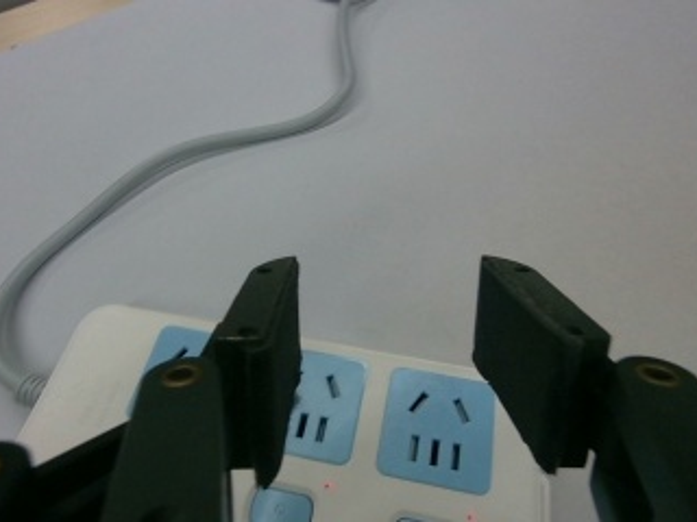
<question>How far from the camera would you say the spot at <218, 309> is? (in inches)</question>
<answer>roughly 8.2 in</answer>
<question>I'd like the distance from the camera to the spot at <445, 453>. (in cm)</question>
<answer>roughly 14.5 cm</answer>
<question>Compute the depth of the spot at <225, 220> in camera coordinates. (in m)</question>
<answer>roughly 0.234 m</answer>
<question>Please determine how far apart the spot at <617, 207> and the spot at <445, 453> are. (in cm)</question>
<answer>roughly 15.6 cm</answer>
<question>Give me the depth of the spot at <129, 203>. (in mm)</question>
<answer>roughly 244 mm</answer>
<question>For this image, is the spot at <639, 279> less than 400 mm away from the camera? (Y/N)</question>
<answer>Y</answer>
